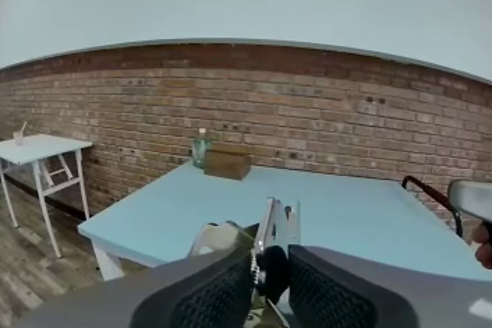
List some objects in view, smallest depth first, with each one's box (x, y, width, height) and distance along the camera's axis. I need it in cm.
1. brown cardboard box: [203, 142, 48, 38], 93.0 cm
2. clear plastic bottle: [191, 128, 21, 41], 100.6 cm

